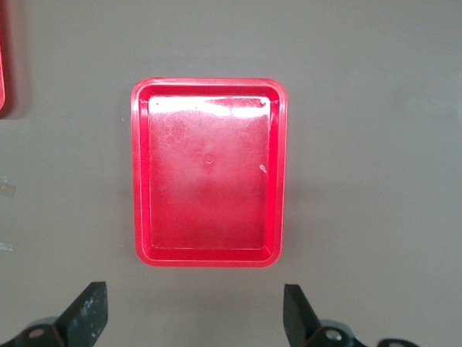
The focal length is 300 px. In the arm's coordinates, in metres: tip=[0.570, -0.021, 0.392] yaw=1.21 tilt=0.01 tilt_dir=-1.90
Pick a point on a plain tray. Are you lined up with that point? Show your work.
Plain tray: pixel (209, 173)
Where the gripper would land: (213, 188)
Gap right in the picture ≈ -0.006 m
Gap up in the picture ≈ 0.029 m
Picture right, in the arm's axes = (cos(yaw), sin(yaw)) = (cos(1.21), sin(1.21)) = (0.353, 0.936)
Picture up, in the arm's axes = (-sin(yaw), cos(yaw)) = (-0.936, 0.353)
Move = gap right × picture right + gap up × picture up = -0.006 × (0.353, 0.936) + 0.029 × (-0.936, 0.353) = (-0.029, 0.005) m
Goal = tip + move = (0.570, -0.021) + (-0.029, 0.005) = (0.541, -0.016) m
Distance to move = √((-0.029)² + 0.005²) = 0.029 m
Lined up (within 0.02 m)? 0.029 ≥ 0.02, so no
